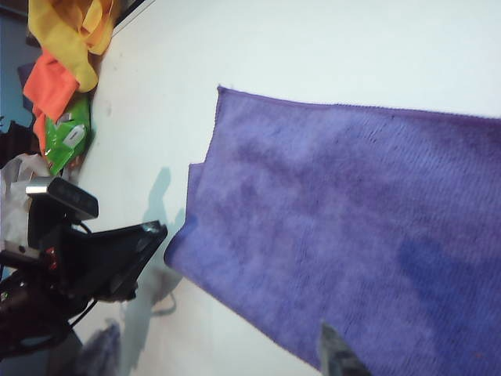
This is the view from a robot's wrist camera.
fingertips → the cloth @ (352, 217): 14 cm.
